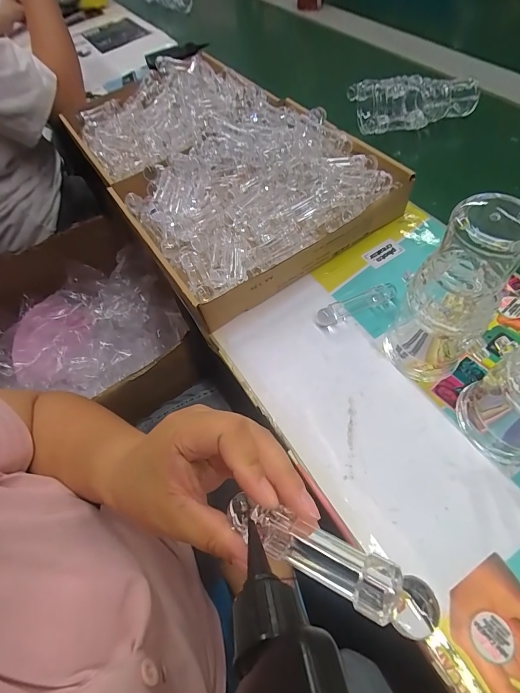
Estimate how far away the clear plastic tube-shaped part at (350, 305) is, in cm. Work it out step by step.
Endpoints: (315, 319), (396, 292)
Real size ~ 9.9 cm
Size in pixels = sqrt((396 - 315)**2 + (319 - 292)**2) = 85 px
Focal length ~ 340 px
Depth = focal length * real size / size in pixels = 340 * 9.9 / 85 = 39.6 cm
